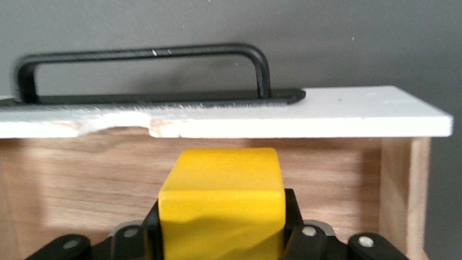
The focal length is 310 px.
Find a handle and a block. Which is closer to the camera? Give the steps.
Handle: pixel (26, 95), depth ≈ 19.7 cm
Block: pixel (222, 200), depth ≈ 12.1 cm
Comparison: 12.1 < 19.7
Closer to the camera: block
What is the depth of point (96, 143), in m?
0.23
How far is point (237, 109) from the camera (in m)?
0.17
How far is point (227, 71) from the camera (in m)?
0.33
